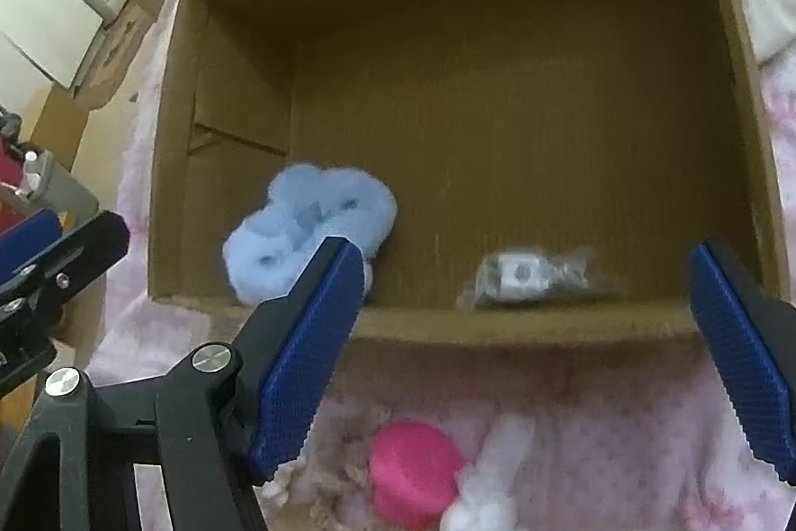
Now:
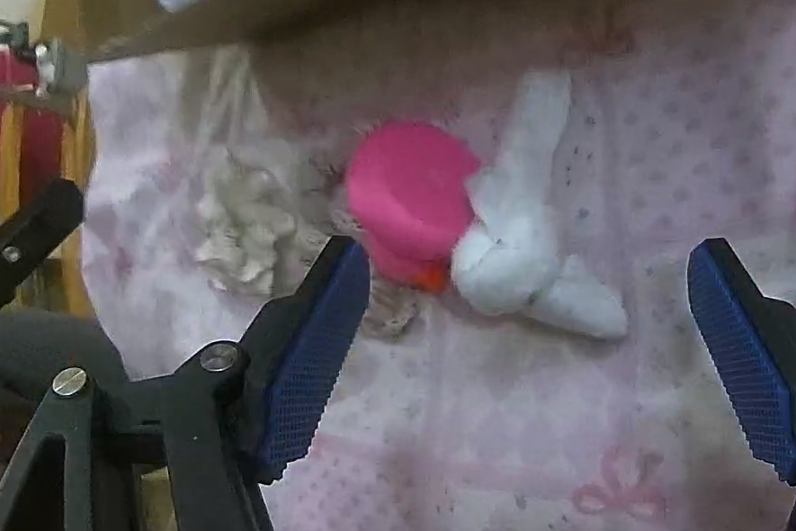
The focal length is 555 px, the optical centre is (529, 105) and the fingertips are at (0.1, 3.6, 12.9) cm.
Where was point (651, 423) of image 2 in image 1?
out of view
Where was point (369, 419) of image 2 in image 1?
out of view
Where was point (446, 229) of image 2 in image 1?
[437, 499]
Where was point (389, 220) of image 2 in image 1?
[399, 487]
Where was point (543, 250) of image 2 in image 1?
[505, 525]
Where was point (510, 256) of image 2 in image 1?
[482, 528]
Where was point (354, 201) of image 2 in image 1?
[370, 468]
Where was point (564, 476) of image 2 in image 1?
out of view
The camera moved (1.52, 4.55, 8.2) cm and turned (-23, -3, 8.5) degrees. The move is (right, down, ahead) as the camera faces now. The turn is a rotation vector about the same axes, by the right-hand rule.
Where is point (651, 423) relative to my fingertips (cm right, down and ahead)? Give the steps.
Same point in image 1: out of view, so can't triangulate
Depth by eye ≈ 12.4 cm
Right of the camera ≈ 3.2 cm
Down from the camera ≈ 8.2 cm
Offset = (right, down, depth) - fingertips = (3.2, 8.2, 12.4) - (0.1, 3.6, 12.9) = (3.1, 4.6, -0.5) cm
Would closing now pinch that exact spot? no
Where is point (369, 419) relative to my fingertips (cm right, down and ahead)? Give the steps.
Same point in image 1: out of view, so can't triangulate
Depth by eye ≈ 16.7 cm
Right of the camera ≈ -5.7 cm
Down from the camera ≈ 11.1 cm
Offset = (right, down, depth) - fingertips = (-5.7, 11.1, 16.7) - (0.1, 3.6, 12.9) = (-5.8, 7.5, 3.8) cm
Would closing now pinch that exact spot? no
